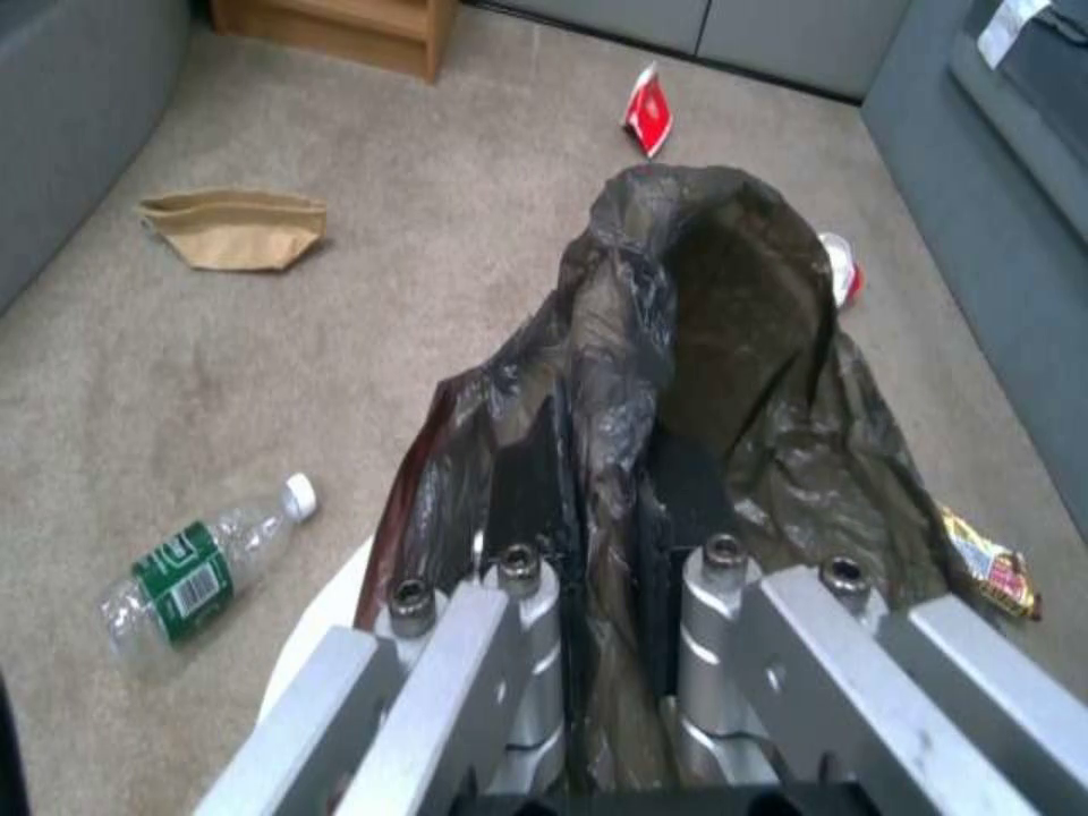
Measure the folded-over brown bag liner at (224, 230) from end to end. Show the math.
Real size ≈ 20.6 cm
Endpoints: (154, 230), (324, 230)
Size in the image = 324 - 154 = 170 px
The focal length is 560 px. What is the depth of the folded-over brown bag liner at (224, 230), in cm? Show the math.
Distance from the camera = focal length * real size / size in the image = 560 * 20.6 / 170 = 67.9 cm
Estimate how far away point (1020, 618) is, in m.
0.648
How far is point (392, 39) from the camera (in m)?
1.020
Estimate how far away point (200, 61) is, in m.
0.940
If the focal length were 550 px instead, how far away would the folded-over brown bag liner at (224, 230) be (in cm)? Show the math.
Distance from the camera = focal length * real size / size in the image = 550 * 20.6 / 170 = 66.6 cm
